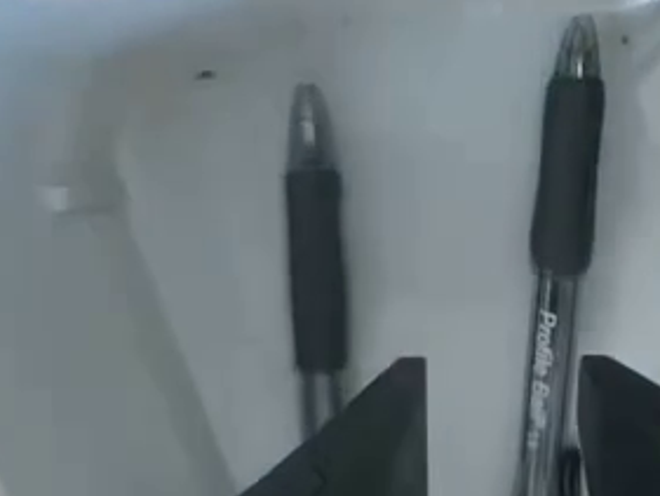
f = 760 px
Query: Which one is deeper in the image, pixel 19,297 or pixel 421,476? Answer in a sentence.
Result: The more distant is pixel 19,297.
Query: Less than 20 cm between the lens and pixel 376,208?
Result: Yes.
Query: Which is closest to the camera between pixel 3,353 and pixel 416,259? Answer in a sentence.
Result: The closer one is pixel 3,353.
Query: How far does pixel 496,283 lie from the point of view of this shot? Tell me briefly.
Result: About 14.8 cm.
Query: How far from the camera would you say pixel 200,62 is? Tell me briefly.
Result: Roughly 15.8 cm.
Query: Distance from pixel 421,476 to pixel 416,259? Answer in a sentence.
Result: They're about 6.9 cm apart.
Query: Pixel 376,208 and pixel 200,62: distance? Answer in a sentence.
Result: The distance is about 4.6 cm.
